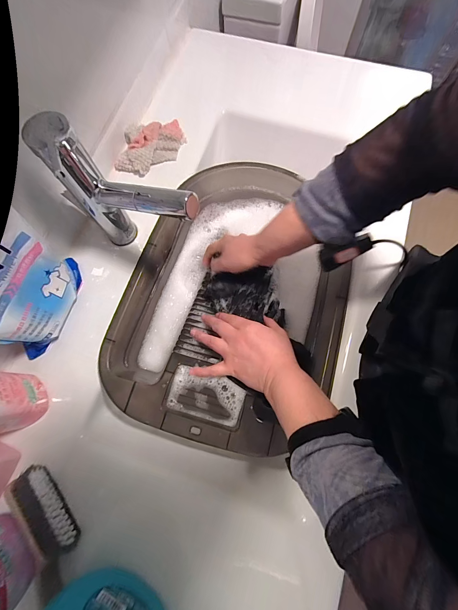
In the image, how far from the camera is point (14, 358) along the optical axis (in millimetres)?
404

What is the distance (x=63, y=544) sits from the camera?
0.320 metres

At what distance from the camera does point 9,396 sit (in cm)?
33.2

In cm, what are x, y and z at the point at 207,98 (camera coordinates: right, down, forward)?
(-5.2, -50.0, 68.3)

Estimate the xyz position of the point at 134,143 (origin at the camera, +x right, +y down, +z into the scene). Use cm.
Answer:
(-16.3, -27.8, 48.7)

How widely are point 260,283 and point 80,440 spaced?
35.5cm

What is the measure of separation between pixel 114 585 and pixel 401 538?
305mm

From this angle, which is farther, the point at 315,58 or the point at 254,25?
the point at 254,25

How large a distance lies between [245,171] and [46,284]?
378 mm

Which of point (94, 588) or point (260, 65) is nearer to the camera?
point (94, 588)

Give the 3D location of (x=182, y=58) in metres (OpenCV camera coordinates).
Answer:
(-0.097, -0.519, 0.594)

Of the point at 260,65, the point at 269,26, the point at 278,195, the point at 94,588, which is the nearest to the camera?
the point at 94,588

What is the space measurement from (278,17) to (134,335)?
0.849m

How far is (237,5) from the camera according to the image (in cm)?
70.3

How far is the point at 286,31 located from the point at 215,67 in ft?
0.844

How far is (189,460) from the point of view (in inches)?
15.67

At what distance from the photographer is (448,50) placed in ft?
5.010

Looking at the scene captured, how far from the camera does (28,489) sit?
1.089 ft

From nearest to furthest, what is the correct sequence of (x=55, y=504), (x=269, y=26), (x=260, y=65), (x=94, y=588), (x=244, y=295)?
1. (x=94, y=588)
2. (x=55, y=504)
3. (x=244, y=295)
4. (x=260, y=65)
5. (x=269, y=26)

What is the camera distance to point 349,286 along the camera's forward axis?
17.42 inches

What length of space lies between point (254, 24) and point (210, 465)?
3.322 ft

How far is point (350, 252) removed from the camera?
14.33 inches

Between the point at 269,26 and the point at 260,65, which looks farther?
the point at 269,26
